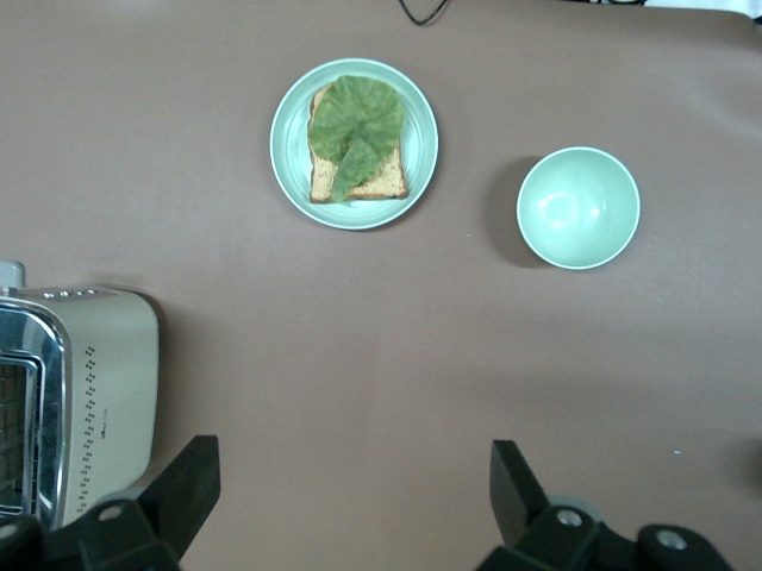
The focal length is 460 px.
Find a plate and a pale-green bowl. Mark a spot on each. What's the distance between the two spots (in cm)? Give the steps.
Plate: at (289, 149), depth: about 55.3 cm
Pale-green bowl: at (578, 208), depth: about 54.9 cm
Difference in the image plane: about 35.2 cm
Depth difference = 55.3 - 54.9 = 0.4 cm
Straight-line distance = sqrt(difference in the image plane^2 + depth difference^2) = sqrt(35.2^2 + 0.4^2) = 35.2 cm
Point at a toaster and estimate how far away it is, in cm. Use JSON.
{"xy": [77, 345], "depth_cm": 42.9}
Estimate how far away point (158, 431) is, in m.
0.596
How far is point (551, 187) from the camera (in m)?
0.547
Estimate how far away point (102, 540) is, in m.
0.095
